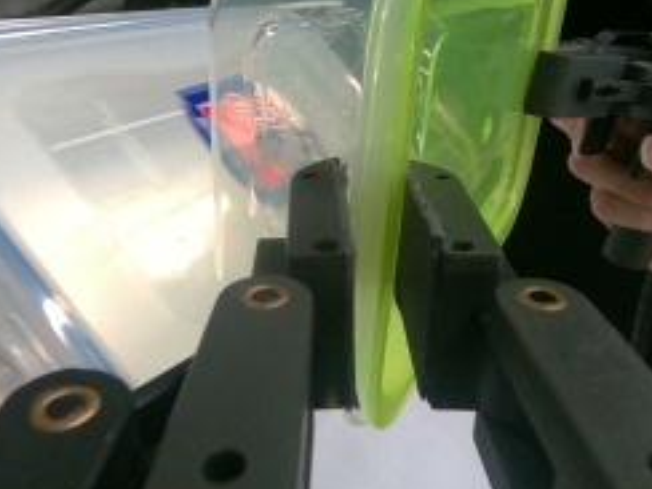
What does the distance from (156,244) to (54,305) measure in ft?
0.10

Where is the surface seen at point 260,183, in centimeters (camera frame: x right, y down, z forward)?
(-1.9, -1.8, 16.8)

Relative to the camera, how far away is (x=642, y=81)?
218 millimetres

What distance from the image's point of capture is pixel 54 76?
0.16 m

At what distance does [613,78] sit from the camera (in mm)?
217

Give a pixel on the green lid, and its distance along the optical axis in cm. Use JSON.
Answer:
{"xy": [460, 76], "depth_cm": 19.4}

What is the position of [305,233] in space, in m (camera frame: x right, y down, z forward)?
(-0.003, -0.002, 0.088)

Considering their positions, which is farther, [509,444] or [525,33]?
[525,33]

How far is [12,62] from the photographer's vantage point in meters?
0.15

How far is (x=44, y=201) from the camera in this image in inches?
5.43

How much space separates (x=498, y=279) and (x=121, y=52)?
0.487ft

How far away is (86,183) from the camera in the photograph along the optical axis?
0.15 m

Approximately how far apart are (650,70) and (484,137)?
0.231 ft

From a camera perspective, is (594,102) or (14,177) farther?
(594,102)

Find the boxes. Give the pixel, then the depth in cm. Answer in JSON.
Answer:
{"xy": [249, 126], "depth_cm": 16.9}

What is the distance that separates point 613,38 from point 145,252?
0.24 meters

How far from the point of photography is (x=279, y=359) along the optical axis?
65mm

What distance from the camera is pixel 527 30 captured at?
0.659ft

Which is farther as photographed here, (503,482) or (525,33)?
(525,33)
